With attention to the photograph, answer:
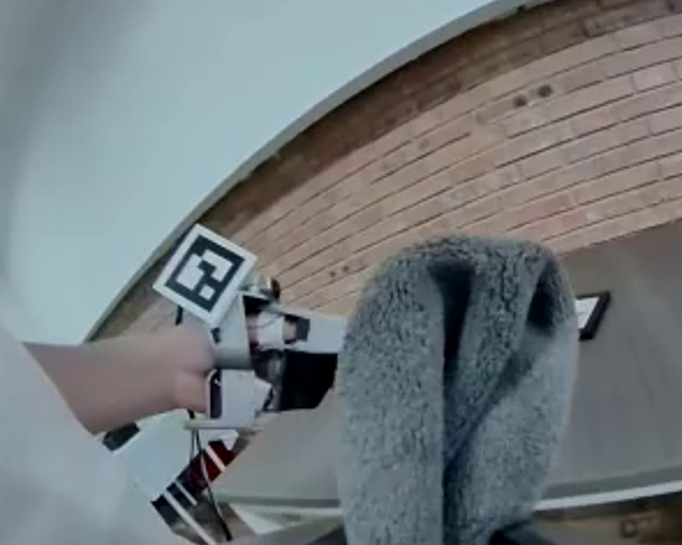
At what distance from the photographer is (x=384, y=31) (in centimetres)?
88.1

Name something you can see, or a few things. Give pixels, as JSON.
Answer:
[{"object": "folded grey cloth", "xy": [449, 414]}]

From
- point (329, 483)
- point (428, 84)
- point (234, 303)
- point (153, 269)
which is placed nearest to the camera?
point (234, 303)

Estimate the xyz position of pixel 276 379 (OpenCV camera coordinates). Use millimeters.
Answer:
(-55, 84, 281)

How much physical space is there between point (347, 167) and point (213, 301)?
983 mm

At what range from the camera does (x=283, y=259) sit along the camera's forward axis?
143.6 centimetres

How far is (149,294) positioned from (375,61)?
178.9 cm

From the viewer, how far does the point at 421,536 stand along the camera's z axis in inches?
2.43

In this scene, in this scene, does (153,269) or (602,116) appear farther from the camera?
(153,269)

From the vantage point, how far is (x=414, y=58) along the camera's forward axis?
0.973 metres

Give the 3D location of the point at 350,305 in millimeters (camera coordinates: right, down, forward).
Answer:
(32, 124, 1332)

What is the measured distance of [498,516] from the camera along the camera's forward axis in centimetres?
6.4

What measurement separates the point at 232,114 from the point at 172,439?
1607mm

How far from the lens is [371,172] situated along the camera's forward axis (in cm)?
114.1

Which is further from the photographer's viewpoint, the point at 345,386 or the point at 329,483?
the point at 329,483

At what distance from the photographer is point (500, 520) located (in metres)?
0.064

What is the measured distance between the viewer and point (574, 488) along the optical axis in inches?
9.41

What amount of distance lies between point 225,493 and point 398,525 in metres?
0.700
